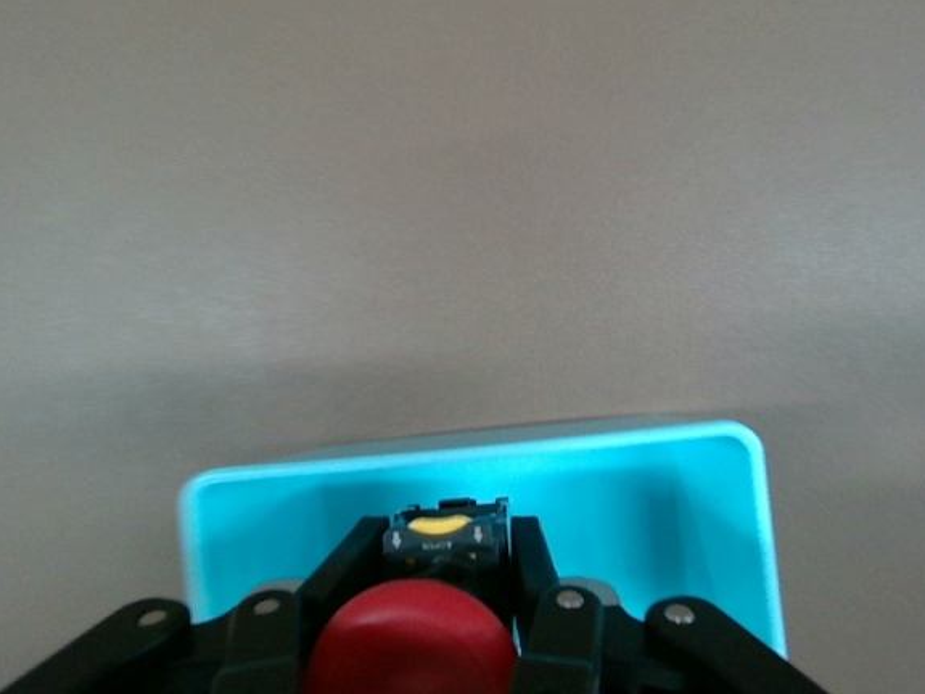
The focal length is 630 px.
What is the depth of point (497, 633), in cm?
10.6
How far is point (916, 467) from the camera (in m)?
0.21
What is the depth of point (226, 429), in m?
0.23
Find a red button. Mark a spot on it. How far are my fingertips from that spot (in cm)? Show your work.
Where the fingertips would meet: at (448, 550), depth ≈ 16.4 cm
Red button: at (411, 644), depth ≈ 10.3 cm
Forward = object depth − fingertip depth = 10.3 − 16.4 = -6.1 cm
Right of the fingertips ≈ -0.2 cm
Down from the fingertips ≈ -0.7 cm
Straight-line distance = √(forward² + right² + down²) = √((-6.1)² + (-0.2)² + (-0.7)²) = 6.1 cm
